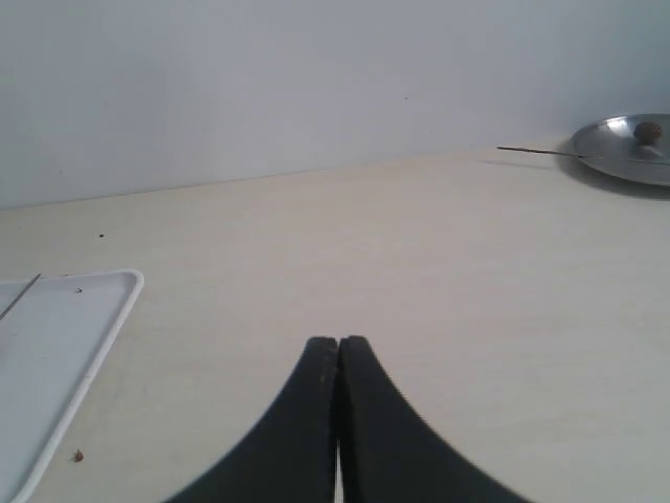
**Determine whether the spot at 304,66 or the spot at 668,205 is closer to the camera.**
The spot at 668,205, it seems.

**Measure the spot at 613,231 to the spot at 499,445, straight line. A rough figure will do.**
Approximately 27 cm.

**The spot at 52,124 or the spot at 383,264, which one's closer?**
the spot at 383,264

**depth from camera for the spot at 613,231
A rough figure will do.**
49 cm, roughly.

